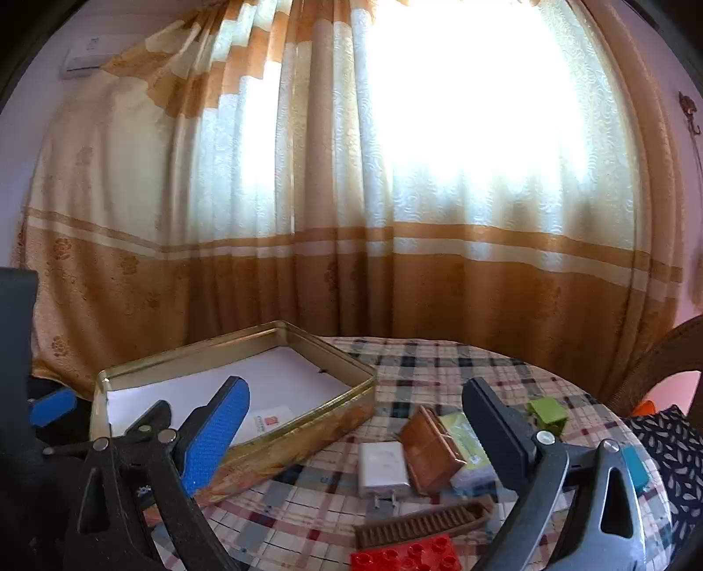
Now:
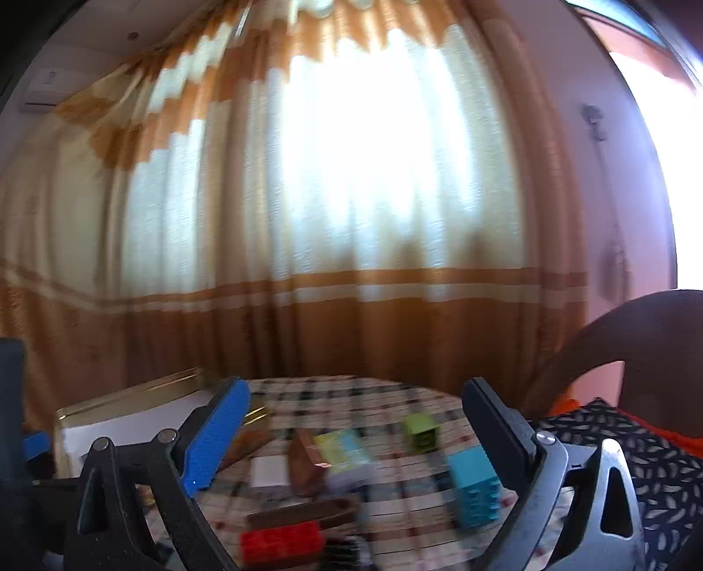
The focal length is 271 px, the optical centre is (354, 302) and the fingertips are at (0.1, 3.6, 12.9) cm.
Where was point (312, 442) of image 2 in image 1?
[443, 428]
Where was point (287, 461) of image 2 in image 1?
[402, 449]
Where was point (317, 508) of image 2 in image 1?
[447, 516]
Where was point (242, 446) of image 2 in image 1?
[342, 426]
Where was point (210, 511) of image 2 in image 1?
[298, 513]
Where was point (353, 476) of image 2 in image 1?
[485, 473]
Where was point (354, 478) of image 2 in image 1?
[486, 474]
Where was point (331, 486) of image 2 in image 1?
[457, 484]
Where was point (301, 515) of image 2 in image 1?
[427, 526]
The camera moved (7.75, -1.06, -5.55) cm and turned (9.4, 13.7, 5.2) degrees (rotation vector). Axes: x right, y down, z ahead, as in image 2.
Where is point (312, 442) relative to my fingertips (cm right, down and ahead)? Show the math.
Match in image 1: (443, 428)
Lens distortion: too large to triangulate
Depth ≈ 24.3 cm
Right of the camera ≈ -4.2 cm
Down from the camera ≈ 14.0 cm
Offset = (right, down, depth) − fingertips = (-4.2, 14.0, 24.3) − (0.1, 3.6, 12.9) = (-4.3, 10.4, 11.4) cm
Between the fingers? no
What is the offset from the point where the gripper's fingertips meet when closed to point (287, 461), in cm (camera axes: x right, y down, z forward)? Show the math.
Match in image 1: (402, 449)
Lens distortion: too large to triangulate
Depth ≈ 24.1 cm
Right of the camera ≈ -7.0 cm
Down from the camera ≈ 16.6 cm
Offset = (right, down, depth) − fingertips = (-7.0, 16.6, 24.1) − (0.1, 3.6, 12.9) = (-7.1, 13.0, 11.2) cm
Between the fingers? no
